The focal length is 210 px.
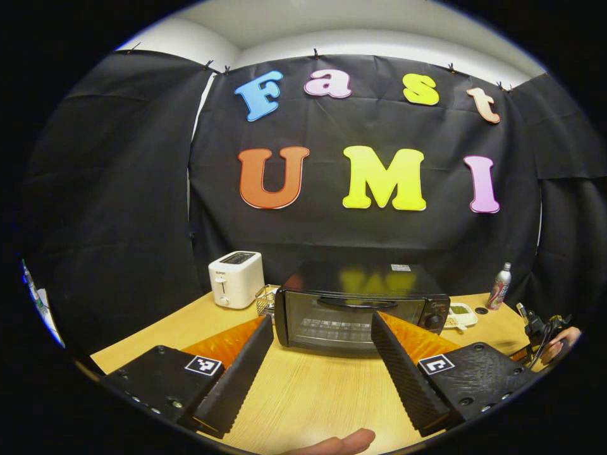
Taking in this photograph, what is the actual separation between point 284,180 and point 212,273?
18.78 inches

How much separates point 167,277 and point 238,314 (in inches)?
17.92

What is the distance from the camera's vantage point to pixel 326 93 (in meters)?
0.72

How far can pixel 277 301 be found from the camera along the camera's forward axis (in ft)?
1.13

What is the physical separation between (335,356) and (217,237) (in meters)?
0.72

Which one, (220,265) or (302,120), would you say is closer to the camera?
(220,265)

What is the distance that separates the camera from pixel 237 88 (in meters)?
0.79

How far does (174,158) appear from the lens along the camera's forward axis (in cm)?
71.9

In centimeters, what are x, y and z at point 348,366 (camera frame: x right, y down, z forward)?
(8.1, 31.9, 31.1)

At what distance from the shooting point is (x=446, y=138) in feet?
2.05

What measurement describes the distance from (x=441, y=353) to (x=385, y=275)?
0.35 meters

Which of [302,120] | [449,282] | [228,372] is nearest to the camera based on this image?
[228,372]

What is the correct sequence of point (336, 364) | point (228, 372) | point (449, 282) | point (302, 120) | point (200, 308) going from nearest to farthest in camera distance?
point (228, 372), point (336, 364), point (200, 308), point (449, 282), point (302, 120)

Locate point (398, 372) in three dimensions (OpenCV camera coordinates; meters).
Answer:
(0.045, 0.082, 0.067)

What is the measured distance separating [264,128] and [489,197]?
40.55 inches

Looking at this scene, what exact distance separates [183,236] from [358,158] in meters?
0.83

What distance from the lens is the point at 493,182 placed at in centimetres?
55.5

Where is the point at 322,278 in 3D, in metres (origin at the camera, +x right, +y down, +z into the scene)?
(0.036, 0.117, 0.394)

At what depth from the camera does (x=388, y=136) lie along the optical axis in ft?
2.27

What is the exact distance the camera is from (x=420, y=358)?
0.212ft

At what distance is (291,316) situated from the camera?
34.7 cm

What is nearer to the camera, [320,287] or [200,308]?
[320,287]

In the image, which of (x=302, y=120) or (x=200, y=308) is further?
(x=302, y=120)
